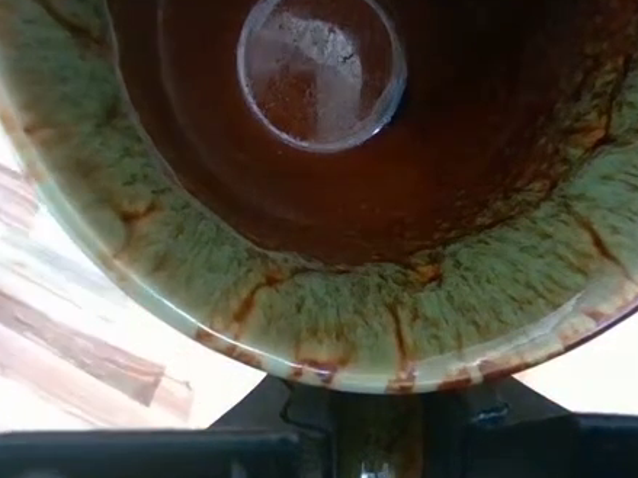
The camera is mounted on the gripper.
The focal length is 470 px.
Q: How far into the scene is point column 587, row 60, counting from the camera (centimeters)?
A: 9.1 cm
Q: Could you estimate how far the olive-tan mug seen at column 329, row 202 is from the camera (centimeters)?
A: 12.1 cm
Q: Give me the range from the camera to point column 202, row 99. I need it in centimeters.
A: 11.6 cm
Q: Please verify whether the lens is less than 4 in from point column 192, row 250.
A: yes
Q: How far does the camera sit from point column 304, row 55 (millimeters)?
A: 139 mm
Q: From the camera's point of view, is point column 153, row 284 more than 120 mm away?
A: no
